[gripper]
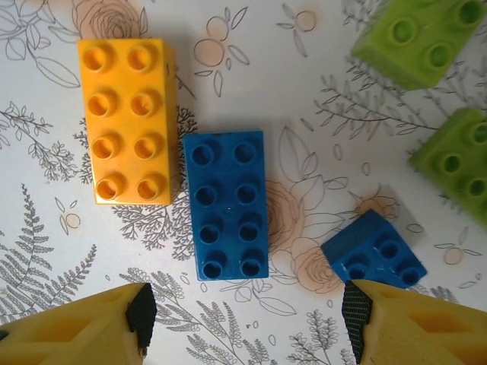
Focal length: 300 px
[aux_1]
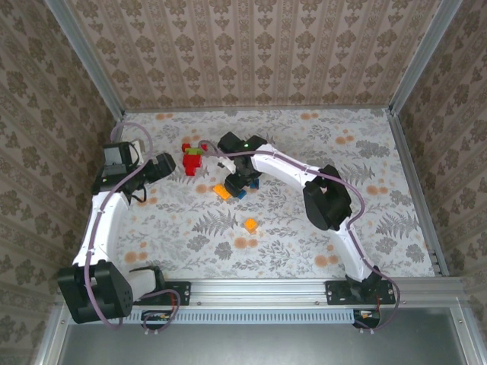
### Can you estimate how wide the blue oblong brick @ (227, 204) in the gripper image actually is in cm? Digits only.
3.1

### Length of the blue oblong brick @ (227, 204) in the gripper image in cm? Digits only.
6.3

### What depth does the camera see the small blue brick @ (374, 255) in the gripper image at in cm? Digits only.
12.5

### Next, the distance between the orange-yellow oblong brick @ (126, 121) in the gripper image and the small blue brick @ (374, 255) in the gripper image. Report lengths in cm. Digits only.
11.5

